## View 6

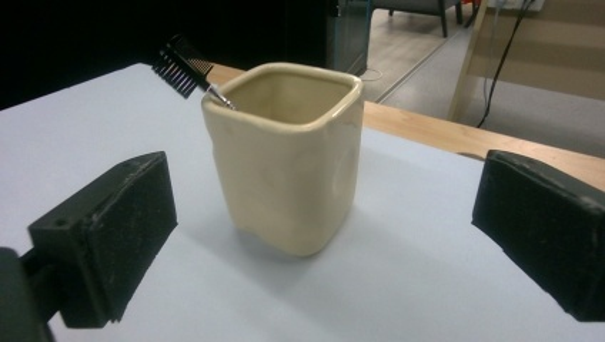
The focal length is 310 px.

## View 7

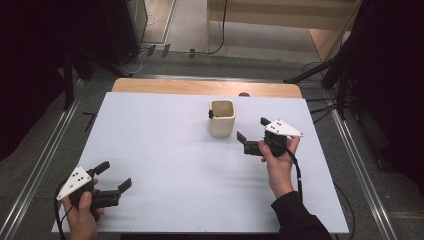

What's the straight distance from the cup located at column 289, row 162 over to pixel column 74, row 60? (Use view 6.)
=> Around 1100 millimetres
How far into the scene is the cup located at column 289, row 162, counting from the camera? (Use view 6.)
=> Around 164 millimetres
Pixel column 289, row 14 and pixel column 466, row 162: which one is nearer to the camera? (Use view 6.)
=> Pixel column 466, row 162
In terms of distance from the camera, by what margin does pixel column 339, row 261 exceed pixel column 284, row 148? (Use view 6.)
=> Around 59 millimetres
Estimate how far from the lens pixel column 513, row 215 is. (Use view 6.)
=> Around 79 millimetres
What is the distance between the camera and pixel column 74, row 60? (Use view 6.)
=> Around 949 millimetres
